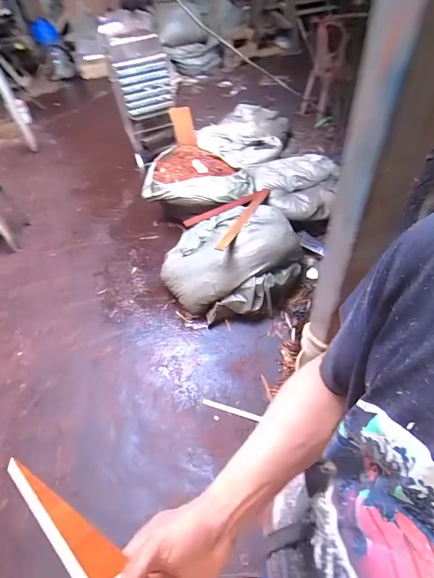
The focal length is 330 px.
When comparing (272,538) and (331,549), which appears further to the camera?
(272,538)

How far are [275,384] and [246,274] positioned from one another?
1.727 ft

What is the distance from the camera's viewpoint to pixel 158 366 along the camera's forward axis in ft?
5.083

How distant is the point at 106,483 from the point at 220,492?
108.0 centimetres

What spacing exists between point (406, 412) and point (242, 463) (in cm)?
21.4

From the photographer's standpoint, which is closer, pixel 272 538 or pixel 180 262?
pixel 272 538

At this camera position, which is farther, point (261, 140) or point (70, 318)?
point (261, 140)

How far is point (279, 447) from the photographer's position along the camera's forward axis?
1.278 ft

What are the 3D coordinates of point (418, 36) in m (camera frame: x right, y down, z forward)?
(0.152, -0.190, 0.246)

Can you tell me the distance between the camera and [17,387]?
1.495 m

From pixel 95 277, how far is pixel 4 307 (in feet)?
1.643

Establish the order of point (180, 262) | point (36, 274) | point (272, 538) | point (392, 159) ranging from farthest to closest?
point (36, 274) → point (180, 262) → point (272, 538) → point (392, 159)

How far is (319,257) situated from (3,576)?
194.1 cm

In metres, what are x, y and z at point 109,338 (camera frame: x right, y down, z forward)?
(-0.563, 0.260, 1.713)

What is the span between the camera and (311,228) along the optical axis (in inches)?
76.69

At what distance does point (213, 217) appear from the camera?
1.782 m

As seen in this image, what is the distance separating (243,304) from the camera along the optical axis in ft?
5.276

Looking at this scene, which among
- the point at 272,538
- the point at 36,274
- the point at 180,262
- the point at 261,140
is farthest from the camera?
the point at 261,140

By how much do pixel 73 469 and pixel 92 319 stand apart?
774 millimetres

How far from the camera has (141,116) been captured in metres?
2.449

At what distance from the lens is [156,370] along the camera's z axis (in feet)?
5.039

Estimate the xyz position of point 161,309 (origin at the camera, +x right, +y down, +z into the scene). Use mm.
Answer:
(-302, 111, 1763)

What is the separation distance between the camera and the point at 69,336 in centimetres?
172.4
